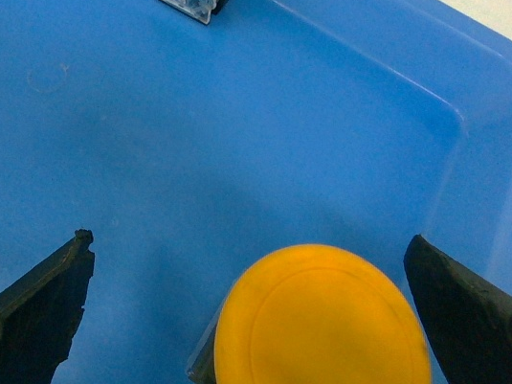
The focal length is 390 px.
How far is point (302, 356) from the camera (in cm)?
6.5
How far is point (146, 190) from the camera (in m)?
0.152
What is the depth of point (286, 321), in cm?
6.7
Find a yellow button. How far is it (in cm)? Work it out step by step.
Location: (322, 317)
Endpoints: (217, 314), (413, 314)
Size in the image = 413 − 217 = 196 px
Physical size ≈ 3.6 cm
Depth = focal length × physical size ÷ size in the image = 390 × 3.6 ÷ 196 = 7.2 cm
